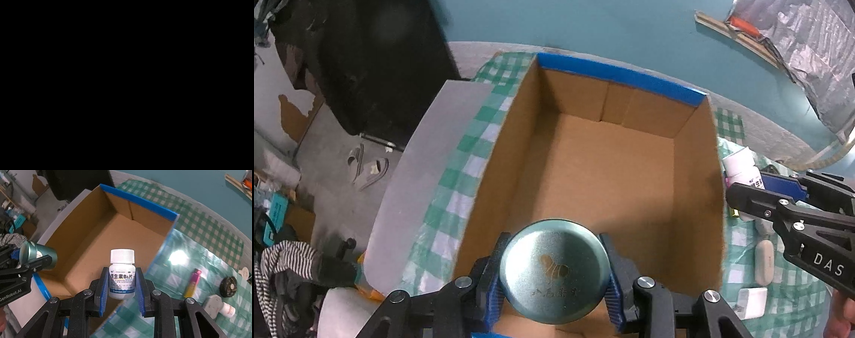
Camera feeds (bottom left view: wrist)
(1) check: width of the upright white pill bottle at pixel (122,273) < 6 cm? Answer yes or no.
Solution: Yes.
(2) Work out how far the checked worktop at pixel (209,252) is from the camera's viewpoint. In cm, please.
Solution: 25 cm.
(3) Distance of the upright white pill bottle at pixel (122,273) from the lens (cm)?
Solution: 10 cm.
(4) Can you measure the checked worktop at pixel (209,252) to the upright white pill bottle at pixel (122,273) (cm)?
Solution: 28 cm.
